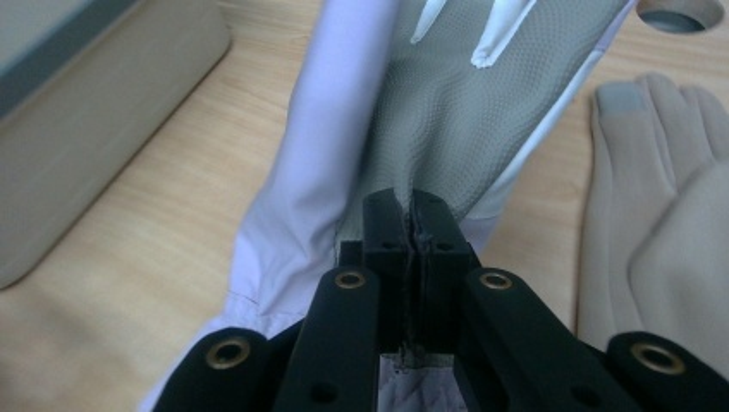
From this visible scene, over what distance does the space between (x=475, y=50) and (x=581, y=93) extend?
14.3 cm

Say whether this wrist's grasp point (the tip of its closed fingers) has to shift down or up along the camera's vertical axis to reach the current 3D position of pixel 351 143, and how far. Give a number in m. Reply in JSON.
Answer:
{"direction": "up", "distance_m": 0.025}

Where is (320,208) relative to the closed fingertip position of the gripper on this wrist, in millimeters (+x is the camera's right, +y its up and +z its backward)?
(-23, 6, -10)

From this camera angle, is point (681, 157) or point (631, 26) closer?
point (681, 157)

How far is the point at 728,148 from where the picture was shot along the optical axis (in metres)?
0.196

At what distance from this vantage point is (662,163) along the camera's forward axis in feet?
0.634

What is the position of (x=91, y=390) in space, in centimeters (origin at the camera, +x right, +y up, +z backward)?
(-13.5, -9.2, -18.5)

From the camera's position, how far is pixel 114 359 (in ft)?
0.624

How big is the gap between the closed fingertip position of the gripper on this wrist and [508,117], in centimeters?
5.5

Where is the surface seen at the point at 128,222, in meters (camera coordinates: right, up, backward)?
(-0.147, -0.011, -0.232)

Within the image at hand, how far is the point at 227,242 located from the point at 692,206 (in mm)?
244

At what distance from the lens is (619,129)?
0.203 meters

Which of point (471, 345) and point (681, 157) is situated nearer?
point (471, 345)

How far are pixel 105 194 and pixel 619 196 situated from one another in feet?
1.010

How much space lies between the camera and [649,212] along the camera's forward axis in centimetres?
18.6

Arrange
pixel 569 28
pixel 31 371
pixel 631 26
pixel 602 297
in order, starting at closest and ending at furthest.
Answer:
pixel 569 28, pixel 602 297, pixel 31 371, pixel 631 26

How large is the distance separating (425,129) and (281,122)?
153 mm

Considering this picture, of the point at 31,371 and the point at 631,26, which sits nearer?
the point at 31,371

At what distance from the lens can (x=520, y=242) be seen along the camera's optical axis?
18.9 cm

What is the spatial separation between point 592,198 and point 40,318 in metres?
0.308

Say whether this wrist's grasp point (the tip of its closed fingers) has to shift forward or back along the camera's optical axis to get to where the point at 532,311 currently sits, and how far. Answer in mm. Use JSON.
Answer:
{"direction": "back", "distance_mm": 49}

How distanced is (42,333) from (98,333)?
3.4cm

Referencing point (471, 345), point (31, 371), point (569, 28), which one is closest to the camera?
point (471, 345)

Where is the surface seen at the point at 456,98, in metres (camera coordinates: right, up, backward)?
(0.032, 0.037, -0.130)

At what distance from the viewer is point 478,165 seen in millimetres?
133

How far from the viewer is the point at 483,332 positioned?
0.063 meters

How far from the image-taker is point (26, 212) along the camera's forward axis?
0.679 feet
